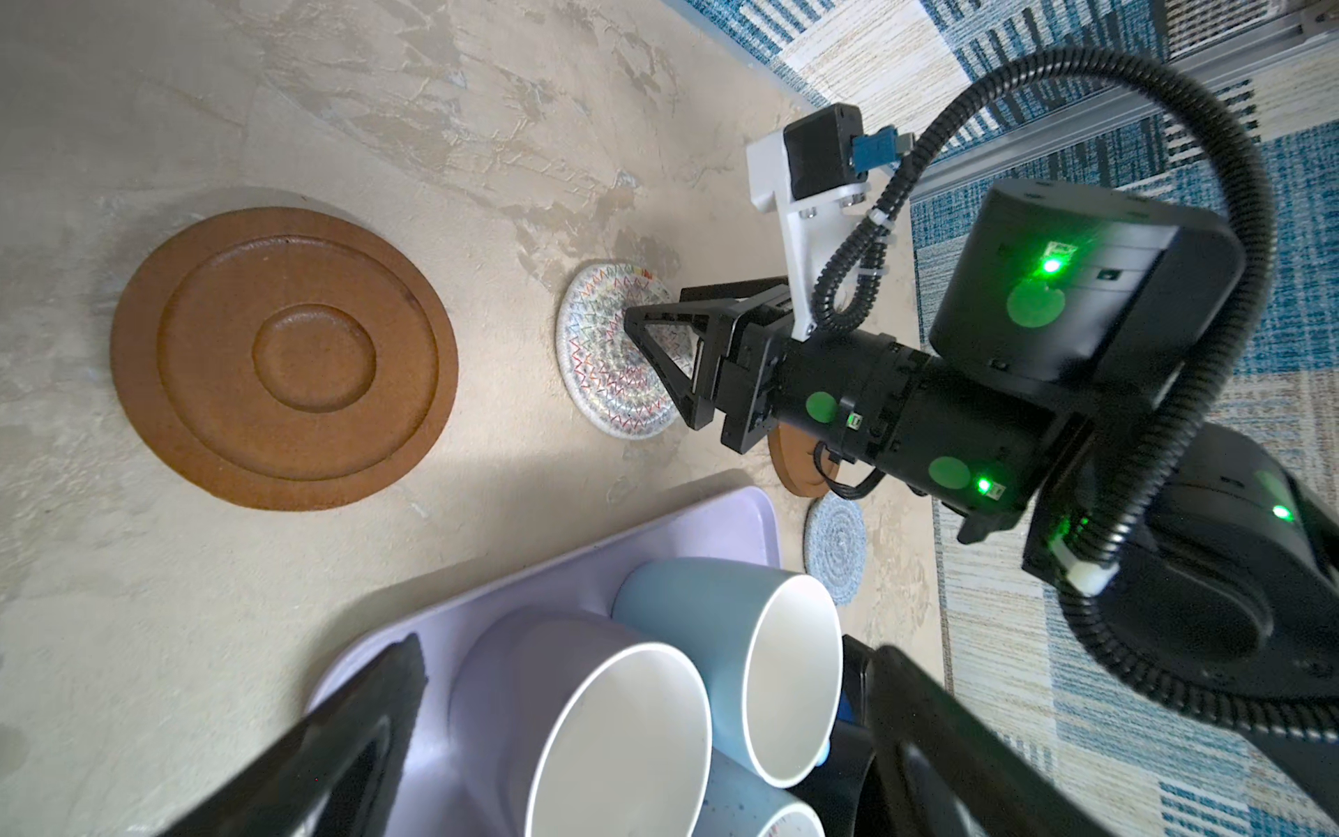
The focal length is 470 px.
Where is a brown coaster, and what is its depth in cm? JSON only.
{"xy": [283, 354], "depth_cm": 18.0}
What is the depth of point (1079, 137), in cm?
56.5
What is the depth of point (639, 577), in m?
0.274
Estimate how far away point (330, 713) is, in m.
0.068
